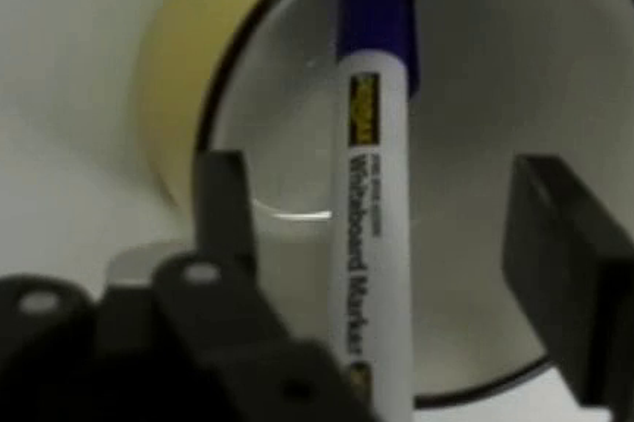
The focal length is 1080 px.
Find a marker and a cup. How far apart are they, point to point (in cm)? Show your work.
Marker: at (372, 81), depth ≈ 20.2 cm
Cup: at (548, 66), depth ≈ 22.7 cm
Difference in the image plane ≈ 4.1 cm
Depth difference = 22.7 - 20.2 = 2.5 cm
Total distance = √(difference in the image plane² + depth difference²) = √(4.1² + 2.5²) = 4.8 cm
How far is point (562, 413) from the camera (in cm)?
32.3
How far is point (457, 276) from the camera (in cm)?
22.5
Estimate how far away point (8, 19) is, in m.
0.259
